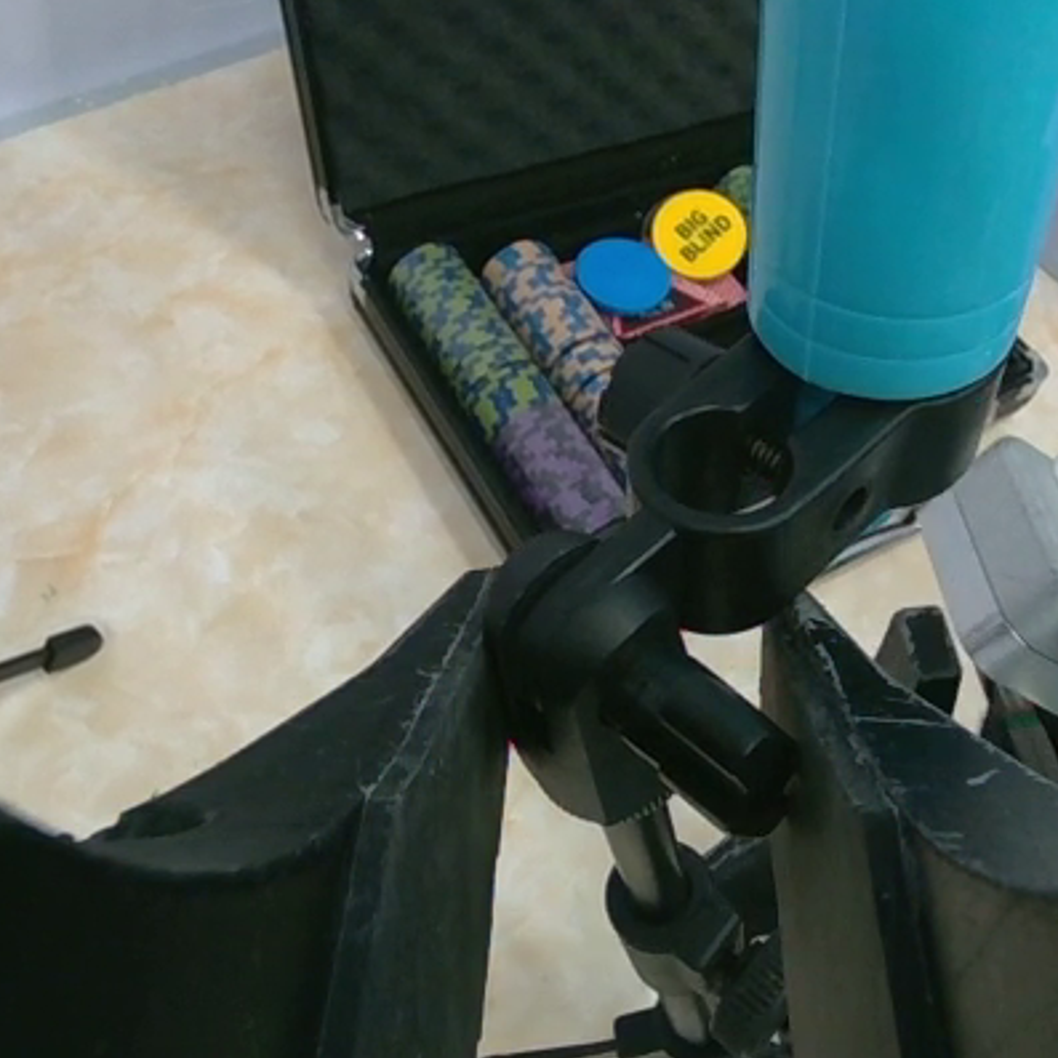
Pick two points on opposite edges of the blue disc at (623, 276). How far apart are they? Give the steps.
Actual size ≈ 4.9 cm
Endpoints: (592, 245), (656, 309)
Apparent size = √((656 − 592)² + (309 − 245)²) = 91 px
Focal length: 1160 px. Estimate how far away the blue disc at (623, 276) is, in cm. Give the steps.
Distance from the camera = focal length × actual size ÷ apparent size = 1160 × 4.9 ÷ 91 = 62.5 cm
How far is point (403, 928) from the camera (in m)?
0.08
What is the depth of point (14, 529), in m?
0.48
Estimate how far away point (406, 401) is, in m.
0.55
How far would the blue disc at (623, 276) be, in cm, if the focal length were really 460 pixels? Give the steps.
Distance from the camera = focal length × actual size ÷ apparent size = 460 × 4.9 ÷ 91 = 24.8 cm
